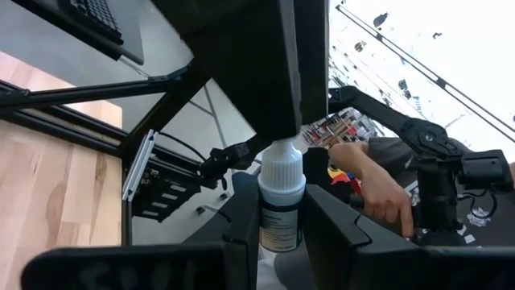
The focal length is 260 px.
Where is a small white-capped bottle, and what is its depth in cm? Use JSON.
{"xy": [282, 178], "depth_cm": 9.0}
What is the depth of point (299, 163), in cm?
9.2
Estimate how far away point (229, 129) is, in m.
3.529
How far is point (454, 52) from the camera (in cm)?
326.4
